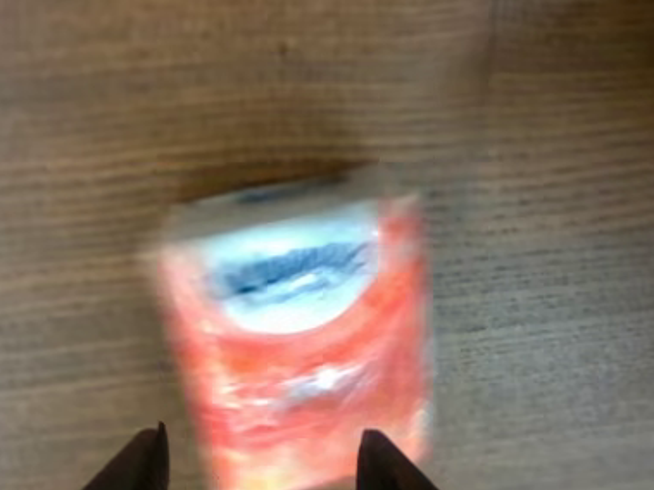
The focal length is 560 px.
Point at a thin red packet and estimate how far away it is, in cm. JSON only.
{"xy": [292, 257], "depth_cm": 11.7}
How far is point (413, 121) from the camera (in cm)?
13.4
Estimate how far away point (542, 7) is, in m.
0.13
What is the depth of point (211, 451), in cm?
16.6
